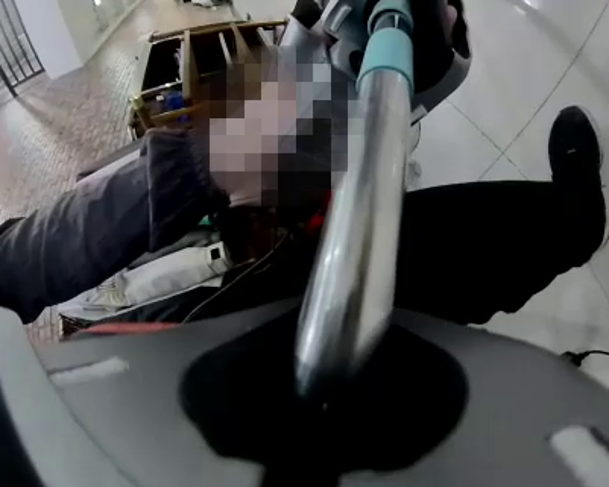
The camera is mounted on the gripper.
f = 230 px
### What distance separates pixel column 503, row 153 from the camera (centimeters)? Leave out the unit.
39.2

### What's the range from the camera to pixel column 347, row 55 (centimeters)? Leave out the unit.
12.3

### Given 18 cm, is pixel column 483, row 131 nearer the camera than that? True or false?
false

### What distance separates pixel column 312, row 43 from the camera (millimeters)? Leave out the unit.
132

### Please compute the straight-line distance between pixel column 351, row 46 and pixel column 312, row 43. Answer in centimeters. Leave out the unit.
3.2

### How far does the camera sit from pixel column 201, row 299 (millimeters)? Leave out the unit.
614

